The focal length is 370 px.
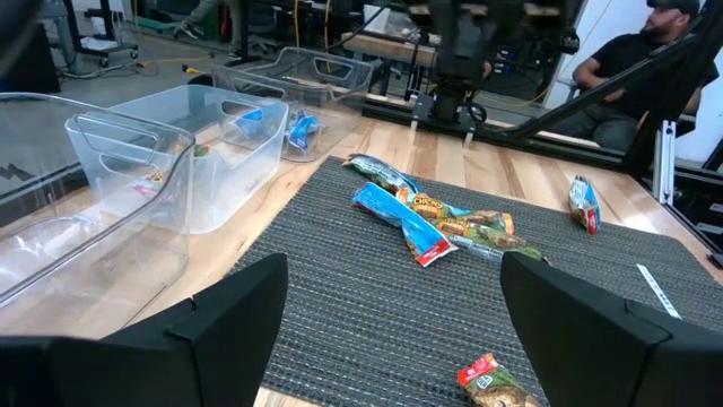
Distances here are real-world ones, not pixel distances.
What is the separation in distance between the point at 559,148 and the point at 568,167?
53 mm

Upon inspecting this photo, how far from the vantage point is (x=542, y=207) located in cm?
50.7

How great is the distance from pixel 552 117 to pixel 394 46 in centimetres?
127.0

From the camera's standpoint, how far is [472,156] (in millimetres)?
632

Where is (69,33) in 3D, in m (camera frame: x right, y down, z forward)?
(-2.579, -1.515, 3.170)

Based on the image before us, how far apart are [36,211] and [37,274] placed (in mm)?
208

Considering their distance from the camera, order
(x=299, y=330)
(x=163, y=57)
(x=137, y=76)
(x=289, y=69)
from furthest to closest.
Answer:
(x=163, y=57), (x=137, y=76), (x=289, y=69), (x=299, y=330)

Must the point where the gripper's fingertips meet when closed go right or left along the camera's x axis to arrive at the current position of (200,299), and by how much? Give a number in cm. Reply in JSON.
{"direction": "left", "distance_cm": 4.3}

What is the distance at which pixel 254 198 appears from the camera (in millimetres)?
414

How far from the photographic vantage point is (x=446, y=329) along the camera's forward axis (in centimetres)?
29.2

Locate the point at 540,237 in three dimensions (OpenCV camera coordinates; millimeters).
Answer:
(211, 38, 434)

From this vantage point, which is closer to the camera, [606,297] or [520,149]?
[606,297]

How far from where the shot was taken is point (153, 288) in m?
0.278

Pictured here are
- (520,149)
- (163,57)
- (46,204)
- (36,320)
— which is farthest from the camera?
(163,57)

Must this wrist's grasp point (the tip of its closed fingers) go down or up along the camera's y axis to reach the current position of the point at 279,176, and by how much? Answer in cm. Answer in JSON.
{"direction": "up", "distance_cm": 5.6}

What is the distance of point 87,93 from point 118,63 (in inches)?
34.74

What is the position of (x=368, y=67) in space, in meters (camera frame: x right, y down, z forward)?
(0.008, -0.235, 0.618)

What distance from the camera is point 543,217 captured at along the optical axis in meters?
0.481

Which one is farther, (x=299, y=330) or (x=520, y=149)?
(x=520, y=149)

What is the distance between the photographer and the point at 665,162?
0.599 meters

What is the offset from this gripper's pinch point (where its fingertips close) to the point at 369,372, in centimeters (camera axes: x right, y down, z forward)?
(-0.6, 9.4, 14.0)

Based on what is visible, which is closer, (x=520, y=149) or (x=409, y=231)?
(x=409, y=231)

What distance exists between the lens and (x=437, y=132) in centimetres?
71.1

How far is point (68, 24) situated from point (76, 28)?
0.582ft

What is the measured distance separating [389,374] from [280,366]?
0.074 m

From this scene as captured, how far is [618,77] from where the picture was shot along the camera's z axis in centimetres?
61.0

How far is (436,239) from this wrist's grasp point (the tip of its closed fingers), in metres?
0.254
